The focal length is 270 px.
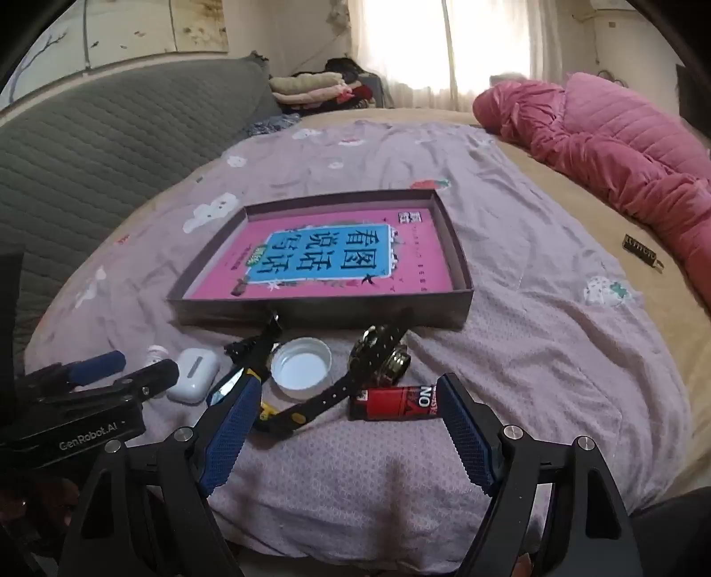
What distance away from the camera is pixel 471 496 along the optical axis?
0.419 ft

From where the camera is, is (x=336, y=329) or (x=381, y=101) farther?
(x=381, y=101)

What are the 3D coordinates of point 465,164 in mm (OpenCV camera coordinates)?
(256, -312, 516)

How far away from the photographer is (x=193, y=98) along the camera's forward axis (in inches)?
31.74

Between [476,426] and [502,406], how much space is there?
117mm

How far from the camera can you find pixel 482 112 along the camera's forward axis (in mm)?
811

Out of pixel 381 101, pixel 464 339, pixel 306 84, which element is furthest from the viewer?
pixel 381 101

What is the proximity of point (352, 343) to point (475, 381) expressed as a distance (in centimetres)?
10.6

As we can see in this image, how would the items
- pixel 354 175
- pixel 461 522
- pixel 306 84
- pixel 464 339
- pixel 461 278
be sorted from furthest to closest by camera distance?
pixel 306 84, pixel 354 175, pixel 461 278, pixel 464 339, pixel 461 522

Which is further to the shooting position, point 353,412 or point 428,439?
point 353,412

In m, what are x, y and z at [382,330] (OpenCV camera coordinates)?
(0.023, 0.019, 0.193)

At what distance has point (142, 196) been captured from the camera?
66.6 cm

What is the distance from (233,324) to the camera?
0.256m

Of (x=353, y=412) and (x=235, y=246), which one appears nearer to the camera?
(x=353, y=412)

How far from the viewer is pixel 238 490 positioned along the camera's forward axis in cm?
14.9

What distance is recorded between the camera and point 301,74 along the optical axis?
1.470m

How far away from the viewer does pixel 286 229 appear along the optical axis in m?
0.381

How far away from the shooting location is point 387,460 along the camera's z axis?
0.506 ft

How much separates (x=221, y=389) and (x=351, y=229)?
25.4 centimetres

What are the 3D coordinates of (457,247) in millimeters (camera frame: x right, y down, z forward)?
(107, -57, 256)

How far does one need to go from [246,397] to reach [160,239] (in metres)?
0.495

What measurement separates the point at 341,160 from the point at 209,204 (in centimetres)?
32.3

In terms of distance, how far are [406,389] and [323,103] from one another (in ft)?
6.592
